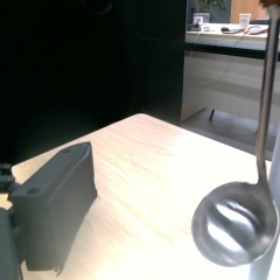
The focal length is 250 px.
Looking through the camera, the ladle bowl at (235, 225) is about 175 mm away.
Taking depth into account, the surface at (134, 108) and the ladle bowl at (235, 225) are 1517 mm apart.
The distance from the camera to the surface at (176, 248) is 349 mm.
